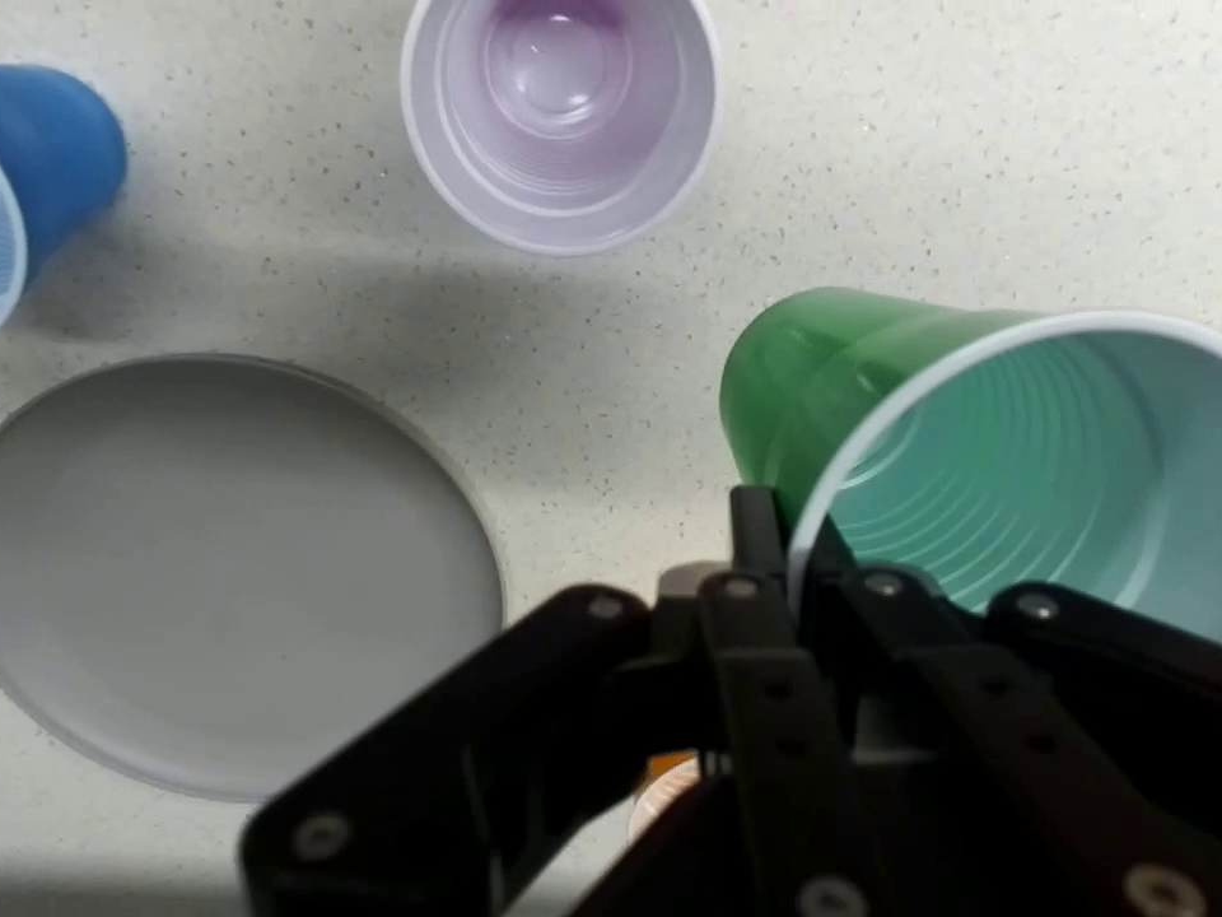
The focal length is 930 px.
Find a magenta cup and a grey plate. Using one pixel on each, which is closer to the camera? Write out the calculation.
Magenta cup: at (560, 99), depth ≈ 36.8 cm
Grey plate: at (220, 562), depth ≈ 46.3 cm
Comparison: 36.8 < 46.3
Closer to the camera: magenta cup
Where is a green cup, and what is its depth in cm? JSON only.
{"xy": [1081, 450], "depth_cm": 19.6}
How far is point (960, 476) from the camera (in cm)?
23.1
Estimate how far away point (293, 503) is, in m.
0.45
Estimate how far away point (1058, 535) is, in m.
0.20
